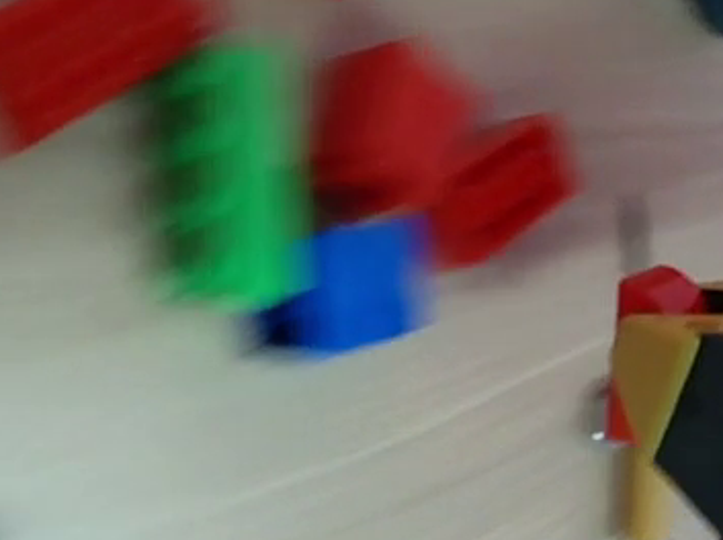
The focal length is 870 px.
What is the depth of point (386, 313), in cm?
23.0
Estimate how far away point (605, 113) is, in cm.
36.8
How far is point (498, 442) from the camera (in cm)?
30.0
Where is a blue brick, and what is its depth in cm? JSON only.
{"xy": [367, 297], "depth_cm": 22.6}
